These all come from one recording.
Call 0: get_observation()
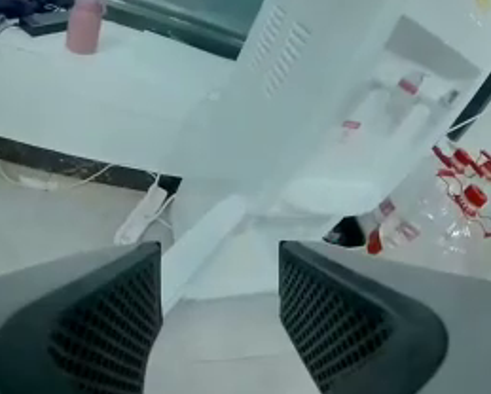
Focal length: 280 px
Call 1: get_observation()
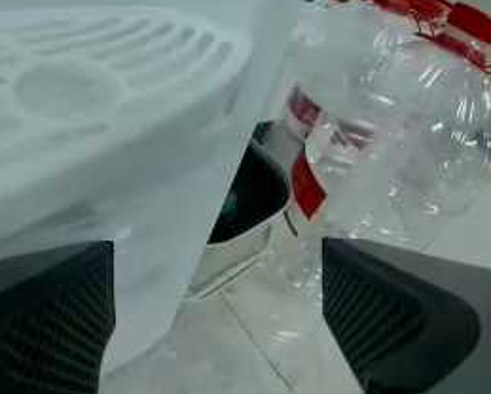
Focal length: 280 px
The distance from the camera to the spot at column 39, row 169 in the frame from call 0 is 68.5 centimetres.
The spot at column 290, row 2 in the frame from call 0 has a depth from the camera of 33.5 centimetres.
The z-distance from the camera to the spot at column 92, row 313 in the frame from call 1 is 8.3 centimetres.
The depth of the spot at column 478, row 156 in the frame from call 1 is 28.6 centimetres.
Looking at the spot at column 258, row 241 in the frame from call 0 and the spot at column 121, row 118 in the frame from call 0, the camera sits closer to the spot at column 121, row 118 in the frame from call 0.
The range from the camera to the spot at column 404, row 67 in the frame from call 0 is 28.3 centimetres.
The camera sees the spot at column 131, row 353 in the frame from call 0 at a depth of 11.4 centimetres.
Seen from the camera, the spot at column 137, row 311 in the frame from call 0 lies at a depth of 11.3 centimetres.
